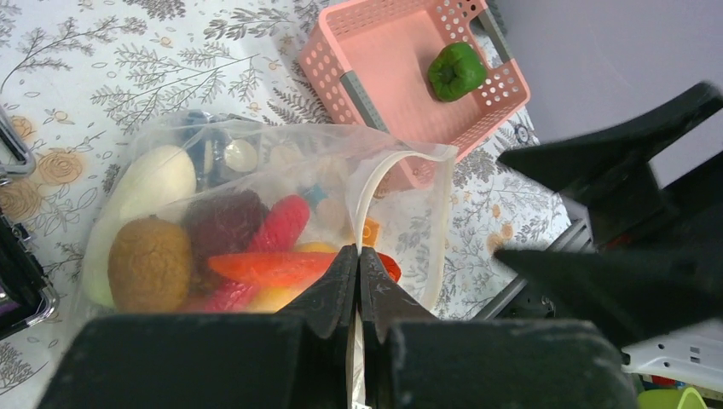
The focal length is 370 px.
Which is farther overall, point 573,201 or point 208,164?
point 208,164

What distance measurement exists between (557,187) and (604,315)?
0.105 meters

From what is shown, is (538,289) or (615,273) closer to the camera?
(615,273)

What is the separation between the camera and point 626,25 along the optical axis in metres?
0.563

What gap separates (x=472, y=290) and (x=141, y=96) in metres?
0.463

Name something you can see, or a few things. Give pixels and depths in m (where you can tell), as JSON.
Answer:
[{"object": "whitish zipper", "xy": [362, 201]}, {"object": "white radish", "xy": [153, 183], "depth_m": 0.276}]

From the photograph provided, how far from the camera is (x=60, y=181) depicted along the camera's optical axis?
0.290 metres

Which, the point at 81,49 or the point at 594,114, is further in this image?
the point at 594,114

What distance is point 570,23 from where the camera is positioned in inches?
24.21

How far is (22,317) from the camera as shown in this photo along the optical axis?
240mm

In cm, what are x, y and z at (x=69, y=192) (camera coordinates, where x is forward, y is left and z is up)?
(29.2, 23.7, 1.2)

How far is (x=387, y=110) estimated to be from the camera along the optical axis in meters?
0.490

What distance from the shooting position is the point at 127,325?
3.3cm

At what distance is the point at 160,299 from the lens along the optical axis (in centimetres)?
22.4

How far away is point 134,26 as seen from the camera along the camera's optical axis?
340 mm

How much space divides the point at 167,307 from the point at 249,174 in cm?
13.2

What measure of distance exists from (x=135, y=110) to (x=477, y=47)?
0.464 meters

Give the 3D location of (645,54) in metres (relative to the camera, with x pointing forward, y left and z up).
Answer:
(0.559, -0.436, 0.238)
